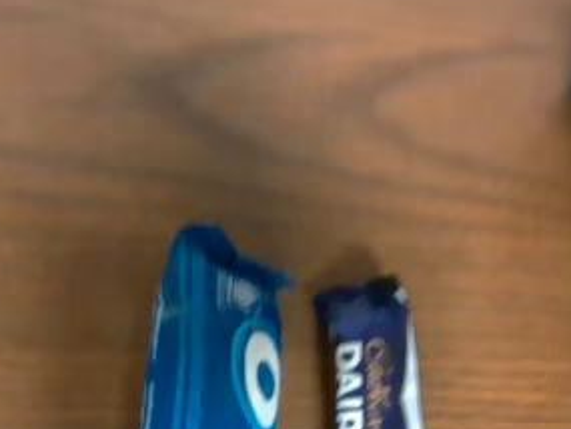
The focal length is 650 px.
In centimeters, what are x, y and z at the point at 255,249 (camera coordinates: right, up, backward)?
(-1.2, -1.4, -25.4)

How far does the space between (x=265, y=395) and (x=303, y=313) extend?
55 millimetres

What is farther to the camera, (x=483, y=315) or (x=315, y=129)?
(x=315, y=129)

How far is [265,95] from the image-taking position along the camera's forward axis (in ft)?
0.93

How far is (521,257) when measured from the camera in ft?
0.88

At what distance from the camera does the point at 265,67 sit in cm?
29.0

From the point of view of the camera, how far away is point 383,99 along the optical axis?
0.958 ft

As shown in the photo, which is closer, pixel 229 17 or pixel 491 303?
pixel 491 303

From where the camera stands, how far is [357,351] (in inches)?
8.51

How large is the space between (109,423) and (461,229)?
0.518 ft

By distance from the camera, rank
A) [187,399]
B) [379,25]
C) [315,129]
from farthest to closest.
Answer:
[379,25], [315,129], [187,399]

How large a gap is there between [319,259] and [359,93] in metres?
0.08

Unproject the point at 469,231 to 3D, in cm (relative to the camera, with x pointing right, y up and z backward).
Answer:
(7.7, -0.7, -27.1)

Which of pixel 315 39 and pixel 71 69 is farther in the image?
pixel 315 39

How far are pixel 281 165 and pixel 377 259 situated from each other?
55 mm

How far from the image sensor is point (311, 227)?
26.2cm

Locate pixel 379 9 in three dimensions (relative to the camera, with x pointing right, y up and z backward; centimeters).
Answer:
(4.4, 9.5, -31.3)

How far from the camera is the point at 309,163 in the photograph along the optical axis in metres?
0.27

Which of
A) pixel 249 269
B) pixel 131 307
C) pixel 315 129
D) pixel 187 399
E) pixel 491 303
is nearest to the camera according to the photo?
pixel 187 399

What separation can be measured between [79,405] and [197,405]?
2.34 inches

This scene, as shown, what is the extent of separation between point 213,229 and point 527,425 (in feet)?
0.47

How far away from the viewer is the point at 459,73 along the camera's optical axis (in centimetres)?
30.4

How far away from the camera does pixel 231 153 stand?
0.887ft
